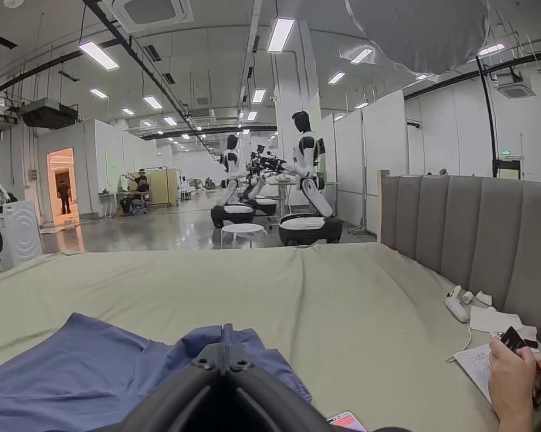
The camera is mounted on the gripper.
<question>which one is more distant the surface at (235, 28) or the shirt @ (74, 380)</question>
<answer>The surface at (235, 28) sits farther back.</answer>
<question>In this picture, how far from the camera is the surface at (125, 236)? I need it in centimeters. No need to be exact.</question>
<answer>I'd estimate 403 cm.</answer>
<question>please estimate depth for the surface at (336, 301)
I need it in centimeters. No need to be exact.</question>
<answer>About 64 cm from the camera.</answer>
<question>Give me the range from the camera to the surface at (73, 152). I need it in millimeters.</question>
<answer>Somewhere near 5798 mm.</answer>
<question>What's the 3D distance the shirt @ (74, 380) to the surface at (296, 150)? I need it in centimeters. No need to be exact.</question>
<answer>They're about 284 cm apart.</answer>
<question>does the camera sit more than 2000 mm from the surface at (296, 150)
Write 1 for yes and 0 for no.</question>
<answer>1</answer>
